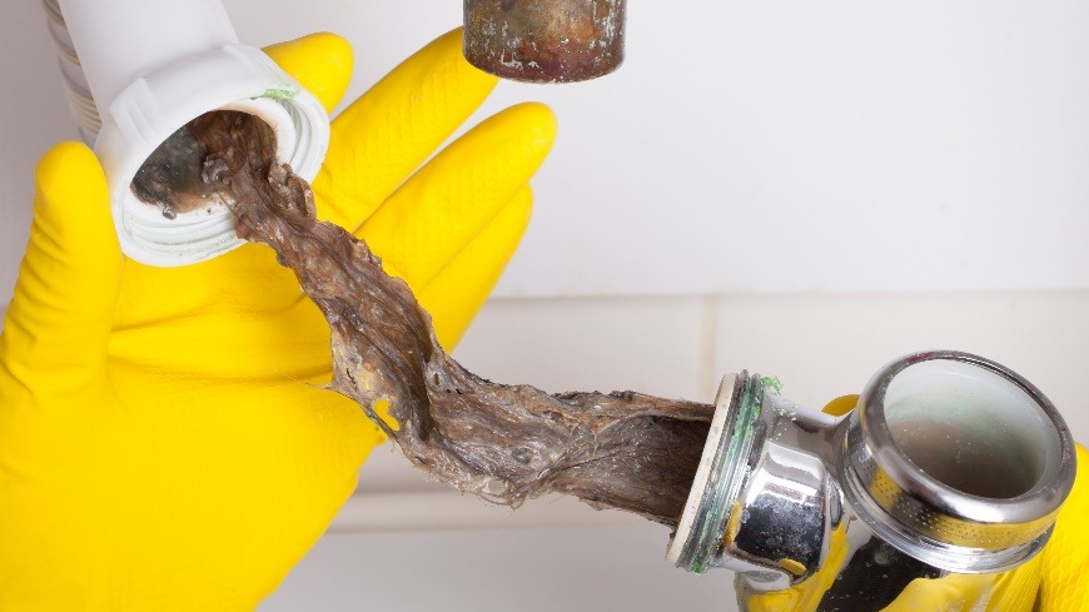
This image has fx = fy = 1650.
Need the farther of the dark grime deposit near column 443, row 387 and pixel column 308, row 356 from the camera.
Pixel column 308, row 356
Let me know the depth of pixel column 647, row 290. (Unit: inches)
About 23.3 inches
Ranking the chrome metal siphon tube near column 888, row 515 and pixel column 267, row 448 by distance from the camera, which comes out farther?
Pixel column 267, row 448
